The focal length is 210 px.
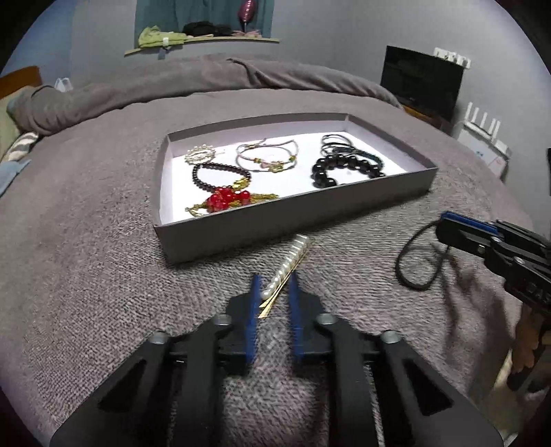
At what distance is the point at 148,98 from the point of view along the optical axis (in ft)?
1.734

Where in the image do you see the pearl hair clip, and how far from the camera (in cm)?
[287, 266], 12.9 cm

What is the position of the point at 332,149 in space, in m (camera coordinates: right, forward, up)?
(0.075, 0.262, 0.103)

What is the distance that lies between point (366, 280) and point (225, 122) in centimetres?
25.4

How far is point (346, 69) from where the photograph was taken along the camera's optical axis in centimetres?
175.8

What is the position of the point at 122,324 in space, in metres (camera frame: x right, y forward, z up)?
(-0.087, 0.088, -0.056)

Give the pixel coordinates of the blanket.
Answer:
[86, 275]

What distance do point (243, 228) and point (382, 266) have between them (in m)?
0.097

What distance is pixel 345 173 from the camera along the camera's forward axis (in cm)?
22.8

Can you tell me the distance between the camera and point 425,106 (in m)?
1.073

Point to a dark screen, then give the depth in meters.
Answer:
(422,80), 0.988 meters

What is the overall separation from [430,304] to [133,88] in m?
0.900

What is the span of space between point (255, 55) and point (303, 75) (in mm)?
666

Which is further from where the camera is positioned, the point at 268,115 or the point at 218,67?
the point at 218,67

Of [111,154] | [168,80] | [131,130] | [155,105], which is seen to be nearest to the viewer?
[111,154]

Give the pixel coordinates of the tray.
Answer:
(293, 220)

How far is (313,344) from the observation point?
0.068m

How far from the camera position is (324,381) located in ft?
0.264

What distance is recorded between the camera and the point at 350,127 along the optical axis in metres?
0.322

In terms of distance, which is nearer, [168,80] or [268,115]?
[268,115]

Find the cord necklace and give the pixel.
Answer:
(413, 264)

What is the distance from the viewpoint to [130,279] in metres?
0.114
